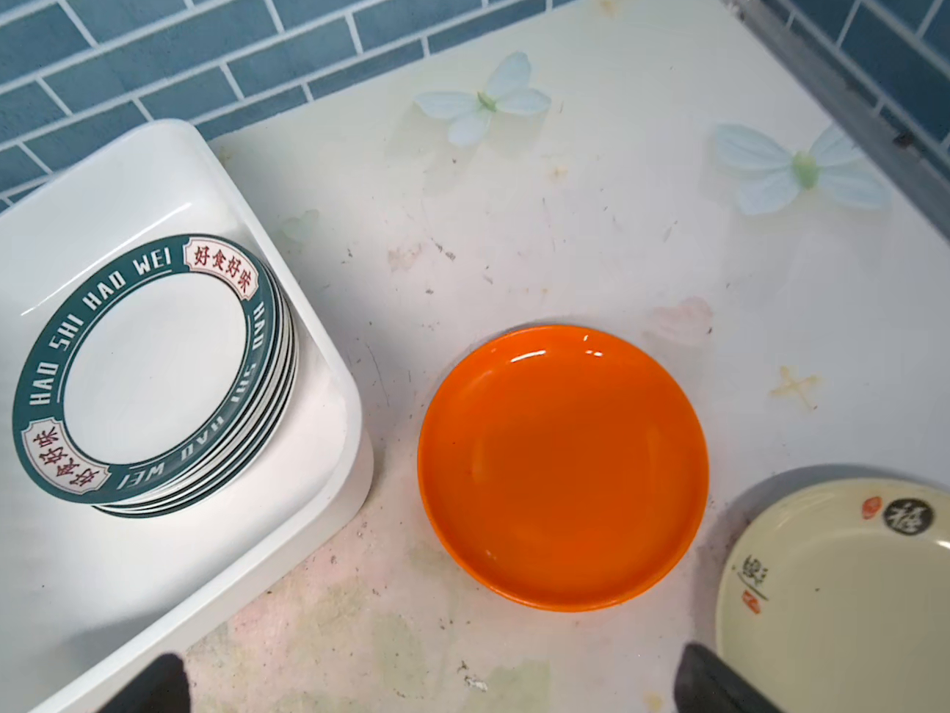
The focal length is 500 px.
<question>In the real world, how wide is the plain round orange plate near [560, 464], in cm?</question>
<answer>Somewhere near 15.1 cm.</answer>
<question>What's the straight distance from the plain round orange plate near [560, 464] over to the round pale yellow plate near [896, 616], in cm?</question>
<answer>Close to 15.8 cm.</answer>
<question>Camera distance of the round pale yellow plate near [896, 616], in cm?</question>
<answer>Somewhere near 22.3 cm.</answer>
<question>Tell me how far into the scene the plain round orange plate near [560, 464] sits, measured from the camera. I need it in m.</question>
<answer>The camera is 0.281 m from the plain round orange plate near [560, 464].</answer>
